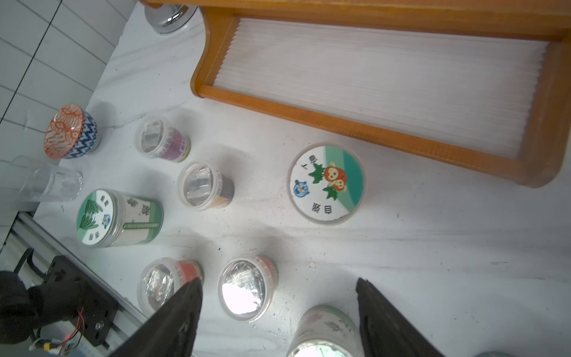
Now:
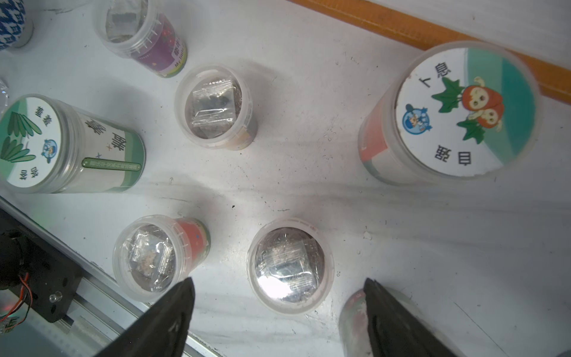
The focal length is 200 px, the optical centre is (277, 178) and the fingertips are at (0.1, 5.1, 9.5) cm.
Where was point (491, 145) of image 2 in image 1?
[341, 201]
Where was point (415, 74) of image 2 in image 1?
[298, 162]
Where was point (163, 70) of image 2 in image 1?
[174, 160]
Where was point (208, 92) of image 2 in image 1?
[196, 176]
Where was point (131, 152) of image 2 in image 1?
[153, 215]
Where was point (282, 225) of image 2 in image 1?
[239, 259]
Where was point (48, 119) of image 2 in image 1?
[107, 202]
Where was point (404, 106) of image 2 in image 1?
[294, 181]
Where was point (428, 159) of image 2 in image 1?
[308, 212]
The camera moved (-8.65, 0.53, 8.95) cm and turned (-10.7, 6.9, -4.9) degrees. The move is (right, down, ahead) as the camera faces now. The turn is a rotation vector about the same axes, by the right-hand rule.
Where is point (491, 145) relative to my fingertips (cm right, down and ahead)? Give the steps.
Same point in image 1: (341, 201)
Lens distortion: small
Corrected for the turn = (341, 201) rotated by (10.7, -6.9, 4.9) degrees = (314, 168)
Parallax in x = 314 - 491 = -177 px
Pixels from centre = 314 - 277 = 37 px
Depth = (focal length · move right - pixels from centre · move ahead) / parallax = (200 · (-8.65) - 37 · 8.95) / (-177) = (-1730 - 331.15) / (-177) = -2061.15 / (-177) = 11.6 cm
Right of the camera = (x - centre x) · depth / focal length = (491 - 277) · 11.6 / 200 = 12.4 cm
Down from the camera = (y - centre y) · depth / focal length = (145 - 178) · 11.6 / 200 = -1.9 cm
Offset = (right, down, depth) - fingertips = (12.4, -1.9, 11.6) - (0.1, 5.1, 9.5) = (12.3, -7.0, 2.1) cm
Between the fingers? no
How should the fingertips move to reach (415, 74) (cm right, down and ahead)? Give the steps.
Same point in image 1: (298, 162)
Lens distortion: small
Corrected for the turn = (298, 162) rotated by (10.7, -6.9, 4.9) degrees = (277, 124)
Parallax in x = 277 - 415 = -138 px
Pixels from centre = 277 - 277 = 0 px
Depth = (focal length · move right - pixels from centre · move ahead) / parallax = (200 · (-8.65) - 0 · 8.95) / (-138) = (-1730 - 0) / (-138) = -1730 / (-138) = 12.5 cm
Right of the camera ≈ 8.6 cm
Down from the camera ≈ -6.1 cm
Offset = (right, down, depth) - fingertips = (8.6, -6.1, 12.5) - (0.1, 5.1, 9.5) = (8.5, -11.2, 3.0) cm
Between the fingers? no
